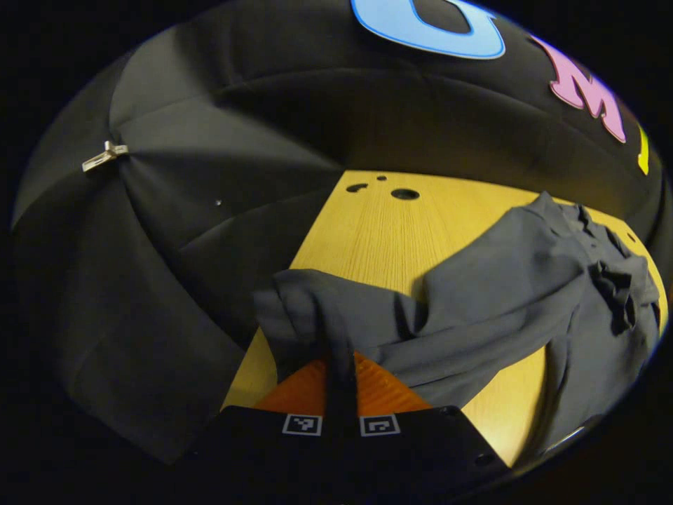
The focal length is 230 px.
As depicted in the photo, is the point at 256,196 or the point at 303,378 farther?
the point at 256,196

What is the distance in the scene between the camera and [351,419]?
0.065m

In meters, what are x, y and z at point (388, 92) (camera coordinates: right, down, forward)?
(0.091, -0.329, 0.300)

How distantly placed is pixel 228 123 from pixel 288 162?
16.4 centimetres

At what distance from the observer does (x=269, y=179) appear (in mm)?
433

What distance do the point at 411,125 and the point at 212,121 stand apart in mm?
386

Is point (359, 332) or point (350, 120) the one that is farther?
point (350, 120)

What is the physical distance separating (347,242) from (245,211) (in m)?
0.267

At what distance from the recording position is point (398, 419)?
0.059 m

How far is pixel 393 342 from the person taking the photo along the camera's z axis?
0.163 metres

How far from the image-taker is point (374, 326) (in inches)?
6.75

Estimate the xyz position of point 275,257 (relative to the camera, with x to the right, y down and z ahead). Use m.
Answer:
(-0.146, 0.012, 0.521)

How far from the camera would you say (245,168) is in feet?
1.302

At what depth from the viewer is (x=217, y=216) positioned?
0.414 metres

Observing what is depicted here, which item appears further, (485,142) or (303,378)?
(485,142)

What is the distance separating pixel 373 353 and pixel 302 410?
0.092 meters

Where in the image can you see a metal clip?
(104, 156)

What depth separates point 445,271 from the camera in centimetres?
22.2
